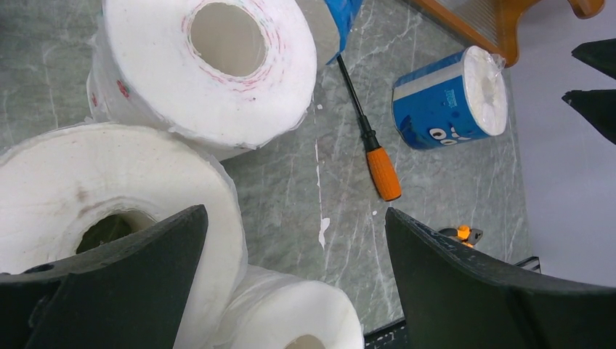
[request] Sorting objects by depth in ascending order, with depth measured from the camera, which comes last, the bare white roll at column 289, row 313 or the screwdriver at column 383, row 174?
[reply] the screwdriver
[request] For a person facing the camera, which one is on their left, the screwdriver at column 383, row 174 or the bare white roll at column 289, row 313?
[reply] the screwdriver
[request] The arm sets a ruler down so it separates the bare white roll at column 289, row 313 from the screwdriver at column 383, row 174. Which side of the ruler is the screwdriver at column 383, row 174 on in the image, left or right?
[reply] right
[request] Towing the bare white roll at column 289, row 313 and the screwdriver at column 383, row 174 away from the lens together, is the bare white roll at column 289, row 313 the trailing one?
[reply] yes
